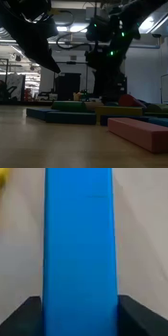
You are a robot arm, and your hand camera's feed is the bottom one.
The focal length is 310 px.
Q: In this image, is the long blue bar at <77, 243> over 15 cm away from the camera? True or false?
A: false
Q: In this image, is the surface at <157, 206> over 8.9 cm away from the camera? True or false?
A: true
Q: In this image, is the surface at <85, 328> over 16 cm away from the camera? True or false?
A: false
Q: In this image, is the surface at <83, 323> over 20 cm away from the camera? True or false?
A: false
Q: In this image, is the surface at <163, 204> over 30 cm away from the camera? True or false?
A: false
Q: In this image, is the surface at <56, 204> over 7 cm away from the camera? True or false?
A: true
